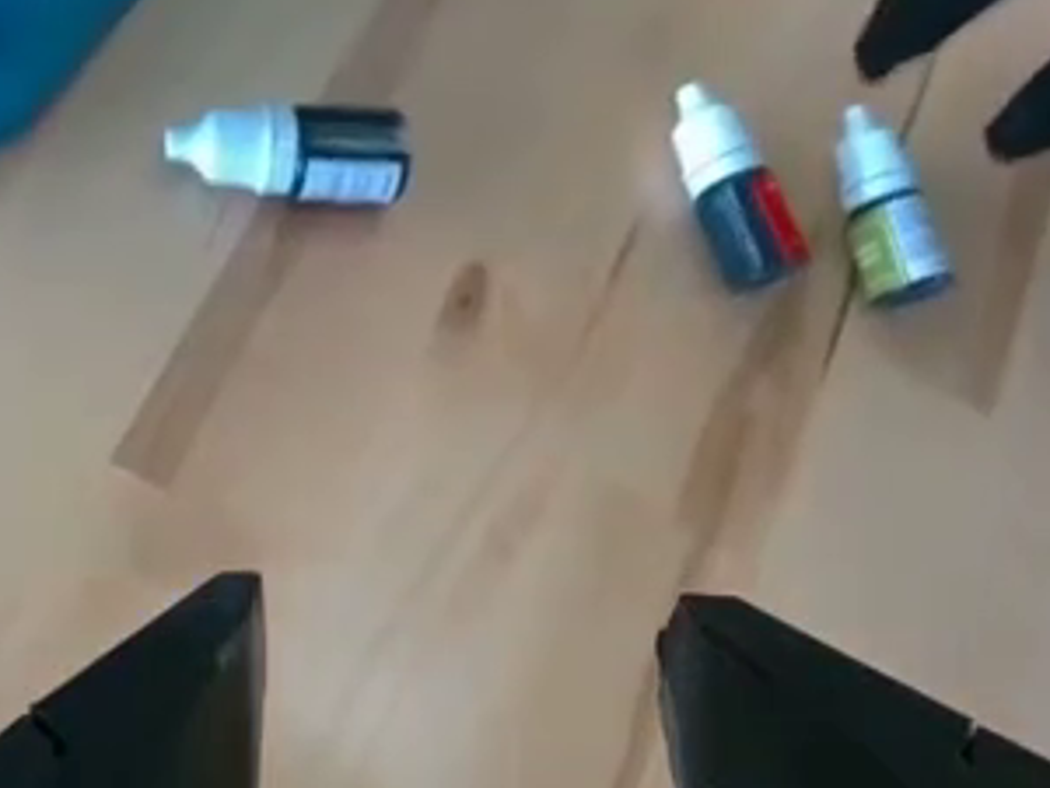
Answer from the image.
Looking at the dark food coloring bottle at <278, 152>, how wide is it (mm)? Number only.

18

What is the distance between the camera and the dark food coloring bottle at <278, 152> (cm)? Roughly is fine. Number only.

22

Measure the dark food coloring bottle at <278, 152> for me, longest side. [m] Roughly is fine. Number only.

0.05

